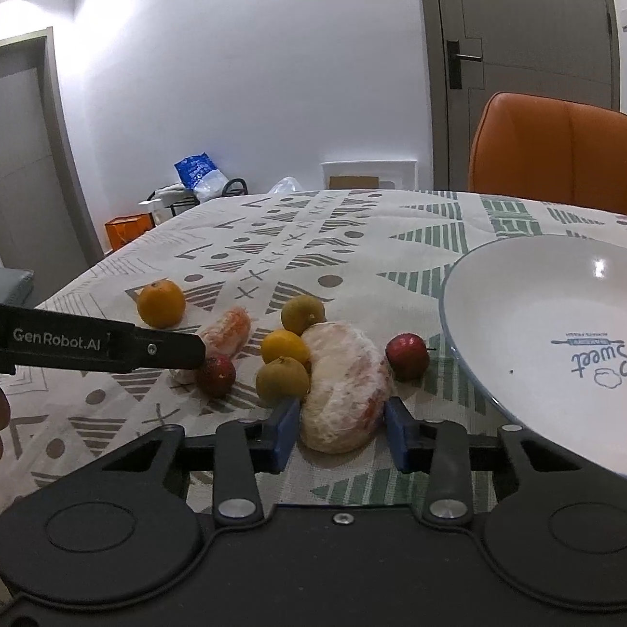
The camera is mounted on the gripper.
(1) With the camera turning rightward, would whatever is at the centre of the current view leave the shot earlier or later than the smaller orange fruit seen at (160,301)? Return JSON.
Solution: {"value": "later"}
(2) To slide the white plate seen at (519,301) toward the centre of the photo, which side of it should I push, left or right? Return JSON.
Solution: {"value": "right"}
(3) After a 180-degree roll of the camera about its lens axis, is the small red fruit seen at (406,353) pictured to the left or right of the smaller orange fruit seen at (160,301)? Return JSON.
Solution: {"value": "left"}
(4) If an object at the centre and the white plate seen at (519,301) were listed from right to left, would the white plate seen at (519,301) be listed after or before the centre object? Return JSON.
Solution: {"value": "before"}
